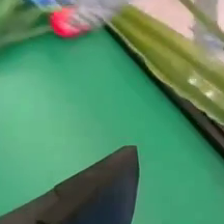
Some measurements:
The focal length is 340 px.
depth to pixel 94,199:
7.7 cm
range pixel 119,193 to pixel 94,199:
1.6 cm
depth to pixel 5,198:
35.4 cm
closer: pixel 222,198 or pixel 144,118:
pixel 222,198
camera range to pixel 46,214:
6.9 cm
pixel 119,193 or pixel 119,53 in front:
pixel 119,193
